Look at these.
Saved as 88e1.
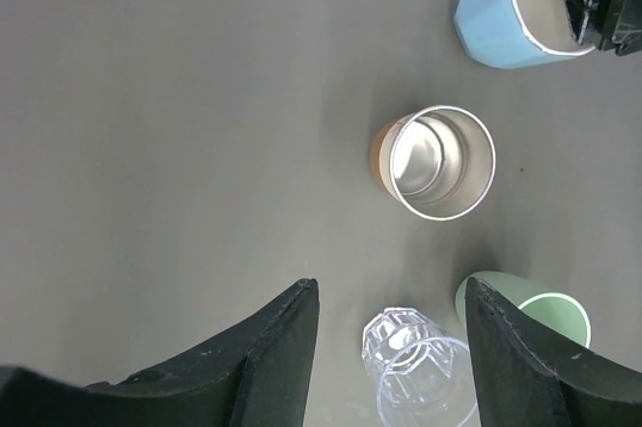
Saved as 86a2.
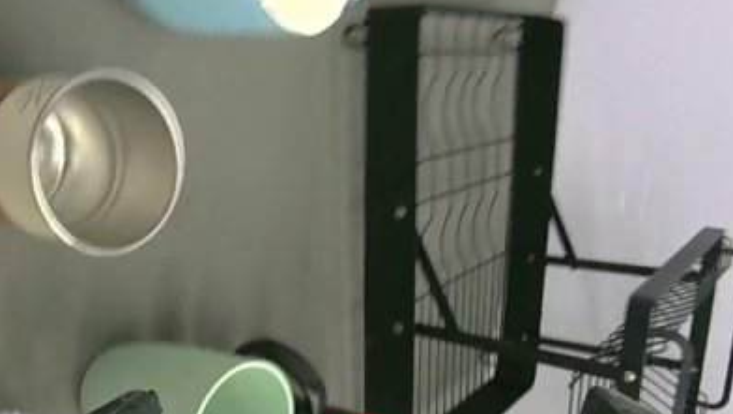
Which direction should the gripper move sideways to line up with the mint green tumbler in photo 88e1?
Right.
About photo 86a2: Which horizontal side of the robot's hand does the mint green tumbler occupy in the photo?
Left.
